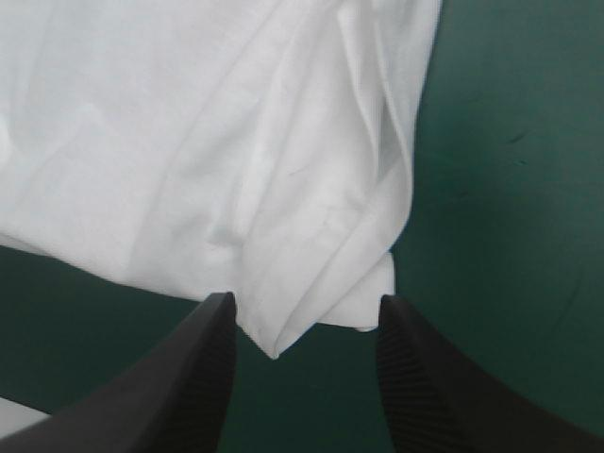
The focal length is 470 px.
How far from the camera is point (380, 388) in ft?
0.381

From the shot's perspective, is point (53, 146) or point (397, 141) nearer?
point (397, 141)

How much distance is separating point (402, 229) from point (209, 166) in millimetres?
101

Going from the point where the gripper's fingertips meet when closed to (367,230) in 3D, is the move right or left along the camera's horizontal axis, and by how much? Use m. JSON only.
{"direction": "right", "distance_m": 0.030}

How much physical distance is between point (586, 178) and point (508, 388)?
0.470ft

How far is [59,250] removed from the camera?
0.274 metres

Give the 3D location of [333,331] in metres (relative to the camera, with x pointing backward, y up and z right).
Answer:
(-0.234, -0.064, 0.016)

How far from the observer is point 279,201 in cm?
23.0

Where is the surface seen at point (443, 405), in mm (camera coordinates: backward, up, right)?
(-73, -31, 22)

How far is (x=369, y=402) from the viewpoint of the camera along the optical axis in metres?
0.235

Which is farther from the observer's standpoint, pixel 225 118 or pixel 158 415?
pixel 225 118

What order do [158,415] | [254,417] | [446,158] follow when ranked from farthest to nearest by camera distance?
[254,417], [446,158], [158,415]

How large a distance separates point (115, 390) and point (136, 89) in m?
0.197

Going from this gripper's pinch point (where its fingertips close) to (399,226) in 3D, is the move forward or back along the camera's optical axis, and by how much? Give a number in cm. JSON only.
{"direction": "forward", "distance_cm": 9.2}

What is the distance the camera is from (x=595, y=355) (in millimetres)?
201

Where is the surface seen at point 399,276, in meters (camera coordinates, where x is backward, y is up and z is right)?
(-0.220, -0.034, 0.046)

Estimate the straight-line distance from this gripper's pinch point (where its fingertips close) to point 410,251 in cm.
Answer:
10.6

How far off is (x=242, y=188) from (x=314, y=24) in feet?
0.278

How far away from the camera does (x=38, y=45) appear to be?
255 mm

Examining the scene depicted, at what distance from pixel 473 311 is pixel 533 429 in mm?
156

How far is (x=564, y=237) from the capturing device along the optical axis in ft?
0.644

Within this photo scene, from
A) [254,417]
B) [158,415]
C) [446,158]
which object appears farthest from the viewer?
[254,417]

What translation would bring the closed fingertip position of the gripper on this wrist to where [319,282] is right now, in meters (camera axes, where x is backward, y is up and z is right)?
(-0.108, -0.006, 0.008)

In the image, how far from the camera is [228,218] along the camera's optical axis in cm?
24.0

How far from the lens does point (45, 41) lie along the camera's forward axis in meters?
0.253

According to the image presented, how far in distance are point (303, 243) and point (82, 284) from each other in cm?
14.1

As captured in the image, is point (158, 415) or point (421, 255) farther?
point (421, 255)
